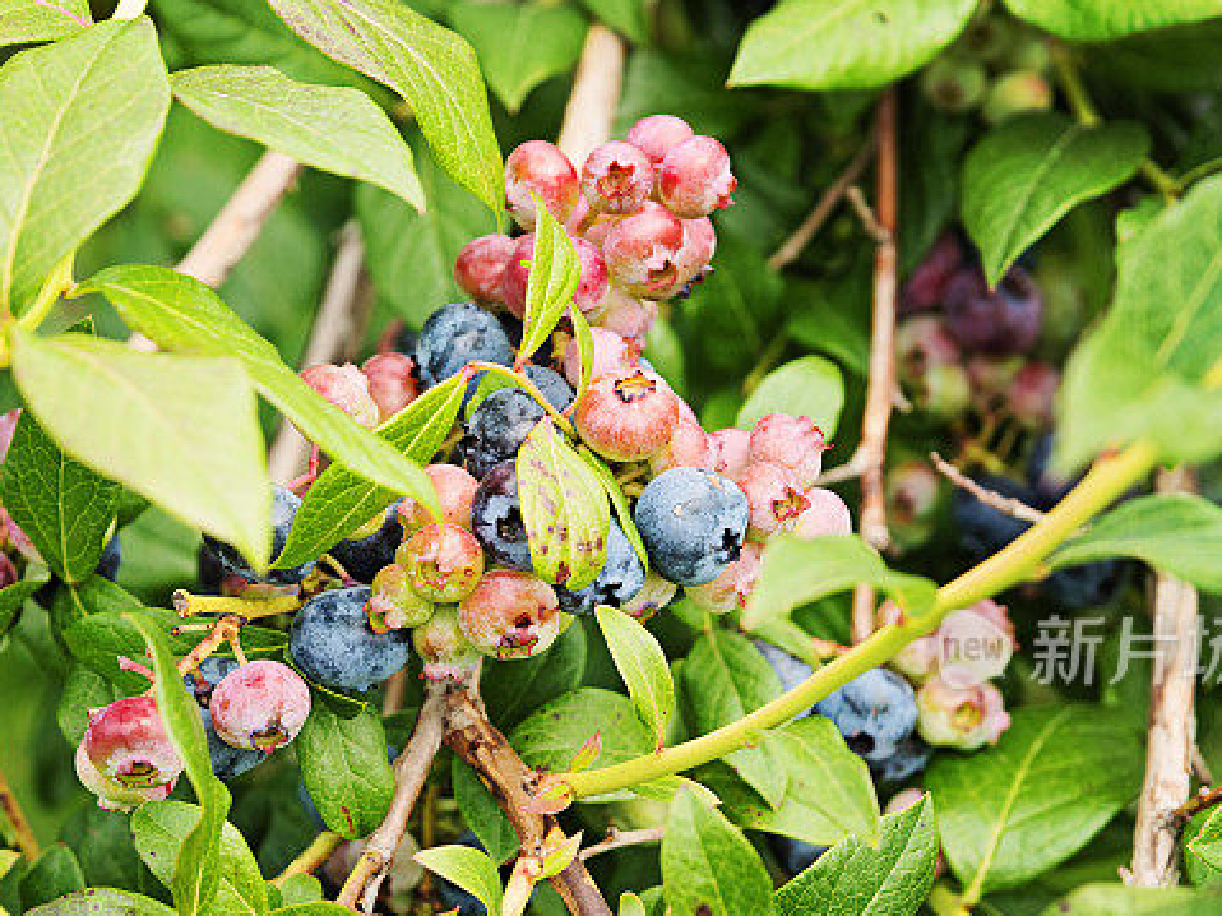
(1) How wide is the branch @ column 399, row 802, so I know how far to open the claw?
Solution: 0.003 m
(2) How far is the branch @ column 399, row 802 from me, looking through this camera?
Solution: 0.271 m
